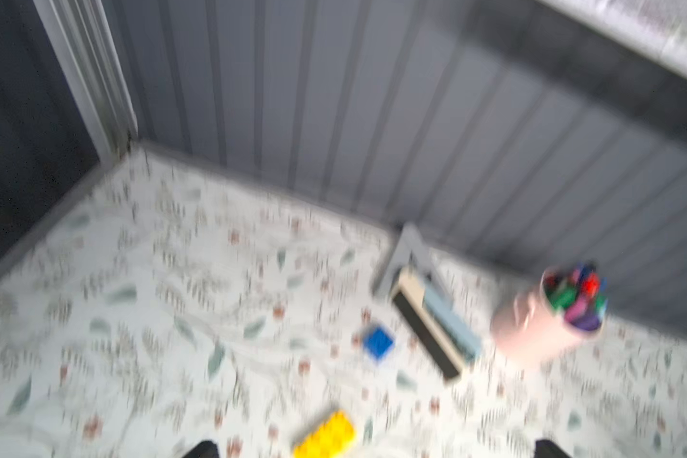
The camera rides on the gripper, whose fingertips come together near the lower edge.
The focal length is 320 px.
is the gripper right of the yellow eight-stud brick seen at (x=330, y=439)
yes

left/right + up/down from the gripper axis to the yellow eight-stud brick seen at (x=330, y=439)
0.043 m to the left, then 0.206 m down

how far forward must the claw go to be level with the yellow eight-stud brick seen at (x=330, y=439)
0.162 m

